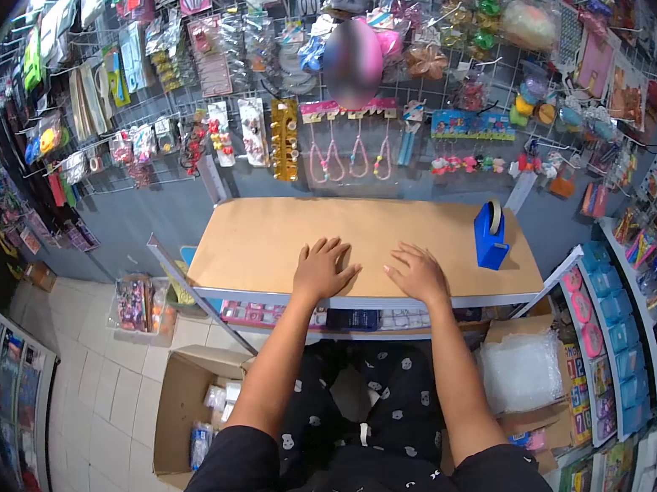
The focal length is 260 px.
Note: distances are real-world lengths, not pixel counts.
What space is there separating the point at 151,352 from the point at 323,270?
1.32 m

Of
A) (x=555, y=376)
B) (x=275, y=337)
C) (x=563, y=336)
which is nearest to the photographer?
(x=275, y=337)

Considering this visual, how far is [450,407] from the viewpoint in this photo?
34.8 cm

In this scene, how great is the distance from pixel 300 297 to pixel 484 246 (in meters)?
0.43

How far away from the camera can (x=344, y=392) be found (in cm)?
111.4

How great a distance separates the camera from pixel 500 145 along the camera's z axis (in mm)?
524

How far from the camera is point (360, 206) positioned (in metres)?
0.67

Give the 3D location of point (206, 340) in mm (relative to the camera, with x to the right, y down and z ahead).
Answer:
(-647, 497, 1201)

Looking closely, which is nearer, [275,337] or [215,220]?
[275,337]

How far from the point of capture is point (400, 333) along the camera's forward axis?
2.241 feet

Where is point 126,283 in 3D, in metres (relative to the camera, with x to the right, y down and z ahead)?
(-1.214, 0.220, 1.200)

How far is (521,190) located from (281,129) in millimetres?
673

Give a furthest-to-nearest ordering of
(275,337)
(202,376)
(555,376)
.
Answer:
(202,376) → (555,376) → (275,337)

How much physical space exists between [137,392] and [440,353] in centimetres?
148.4

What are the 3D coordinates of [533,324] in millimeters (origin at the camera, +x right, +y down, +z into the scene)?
(647, 248, 608)

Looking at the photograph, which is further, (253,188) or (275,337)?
(253,188)

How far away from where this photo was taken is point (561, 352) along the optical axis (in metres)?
0.55

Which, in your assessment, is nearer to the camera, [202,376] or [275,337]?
[275,337]

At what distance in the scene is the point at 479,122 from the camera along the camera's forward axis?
48.6cm

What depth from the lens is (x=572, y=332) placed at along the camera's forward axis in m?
0.89

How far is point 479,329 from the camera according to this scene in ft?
1.99

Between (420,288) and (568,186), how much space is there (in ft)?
2.20

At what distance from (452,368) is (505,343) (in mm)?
374
